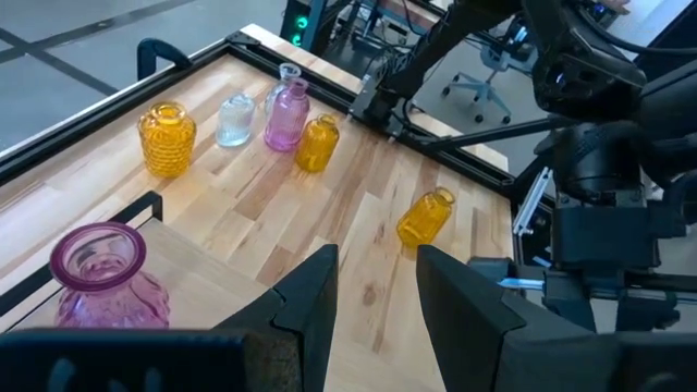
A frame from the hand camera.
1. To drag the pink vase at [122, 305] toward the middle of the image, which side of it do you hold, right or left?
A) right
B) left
A)
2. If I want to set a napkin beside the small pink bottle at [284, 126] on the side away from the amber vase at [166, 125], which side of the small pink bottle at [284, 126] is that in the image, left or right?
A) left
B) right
B)
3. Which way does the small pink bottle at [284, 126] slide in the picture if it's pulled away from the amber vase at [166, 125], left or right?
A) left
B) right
B)
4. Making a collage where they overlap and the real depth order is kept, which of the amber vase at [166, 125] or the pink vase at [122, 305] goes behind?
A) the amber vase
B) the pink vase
A)
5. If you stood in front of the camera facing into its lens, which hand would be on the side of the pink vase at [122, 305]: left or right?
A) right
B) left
A)
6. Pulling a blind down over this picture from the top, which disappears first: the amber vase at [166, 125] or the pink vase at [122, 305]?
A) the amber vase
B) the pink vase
A)
